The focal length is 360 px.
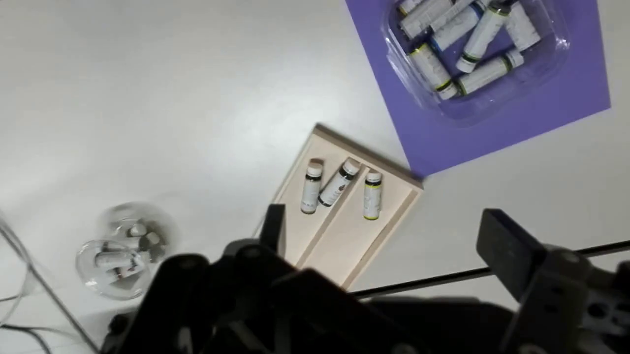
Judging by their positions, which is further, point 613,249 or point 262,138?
point 613,249

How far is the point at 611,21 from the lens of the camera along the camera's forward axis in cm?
42.8

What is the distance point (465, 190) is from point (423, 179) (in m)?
0.067

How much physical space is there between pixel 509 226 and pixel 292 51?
1.273ft

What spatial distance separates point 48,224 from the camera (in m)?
0.613

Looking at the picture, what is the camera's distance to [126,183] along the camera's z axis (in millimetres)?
568

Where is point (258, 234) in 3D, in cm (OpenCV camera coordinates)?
(-9.4, 9.1, 58.9)

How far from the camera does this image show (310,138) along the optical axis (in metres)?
0.504

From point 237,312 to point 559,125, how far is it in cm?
52.5

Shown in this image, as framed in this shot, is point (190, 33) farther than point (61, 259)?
No

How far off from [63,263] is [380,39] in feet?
2.154

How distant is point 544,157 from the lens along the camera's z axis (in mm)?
509

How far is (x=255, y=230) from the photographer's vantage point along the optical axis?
0.592 metres

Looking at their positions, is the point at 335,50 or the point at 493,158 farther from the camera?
the point at 493,158

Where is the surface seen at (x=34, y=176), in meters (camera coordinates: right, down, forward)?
(-0.446, -0.004, 0.571)

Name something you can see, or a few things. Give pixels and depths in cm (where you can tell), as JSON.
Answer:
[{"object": "segment tray", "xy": [352, 239], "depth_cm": 59.2}, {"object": "lone bottle", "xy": [372, 202], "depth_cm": 53.4}, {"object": "purple mat", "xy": [433, 147], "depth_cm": 51.2}, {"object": "divider", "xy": [325, 225], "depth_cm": 56.8}, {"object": "clear container", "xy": [546, 69]}, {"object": "round clear tub", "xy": [110, 290]}]

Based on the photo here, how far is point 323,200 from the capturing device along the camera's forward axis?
53.7 centimetres

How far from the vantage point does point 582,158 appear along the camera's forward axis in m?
0.507
